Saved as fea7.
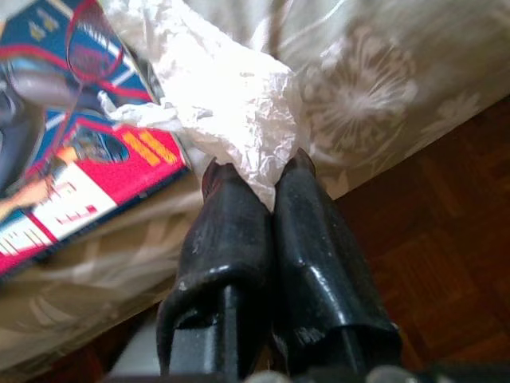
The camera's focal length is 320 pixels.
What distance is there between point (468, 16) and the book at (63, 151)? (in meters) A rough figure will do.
approx. 0.28 m

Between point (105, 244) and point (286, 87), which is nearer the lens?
point (286, 87)

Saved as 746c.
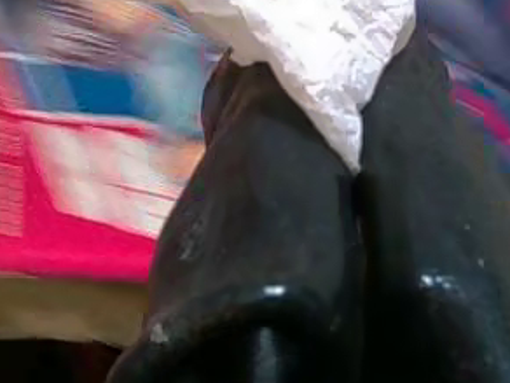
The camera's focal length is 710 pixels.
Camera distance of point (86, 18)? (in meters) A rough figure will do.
approx. 0.22 m

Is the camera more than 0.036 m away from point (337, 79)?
yes

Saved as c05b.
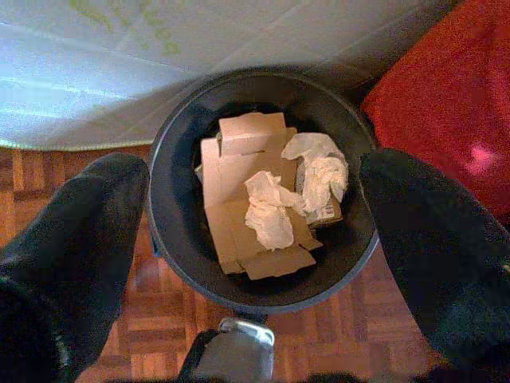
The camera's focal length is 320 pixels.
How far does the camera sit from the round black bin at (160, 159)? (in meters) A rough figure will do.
approx. 0.42 m

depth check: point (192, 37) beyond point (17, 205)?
no

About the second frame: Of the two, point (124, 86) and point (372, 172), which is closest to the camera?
point (372, 172)

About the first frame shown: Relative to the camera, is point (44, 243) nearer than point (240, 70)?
no

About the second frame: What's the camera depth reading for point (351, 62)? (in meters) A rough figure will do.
approx. 0.06 m

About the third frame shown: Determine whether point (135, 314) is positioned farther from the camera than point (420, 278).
yes

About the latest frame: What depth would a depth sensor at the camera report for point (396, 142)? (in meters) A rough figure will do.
approx. 0.35 m

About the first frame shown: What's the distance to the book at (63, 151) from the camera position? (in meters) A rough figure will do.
approx. 0.20 m

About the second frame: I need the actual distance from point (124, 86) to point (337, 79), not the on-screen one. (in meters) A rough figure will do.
approx. 0.16 m

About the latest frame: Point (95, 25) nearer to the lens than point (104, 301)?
no

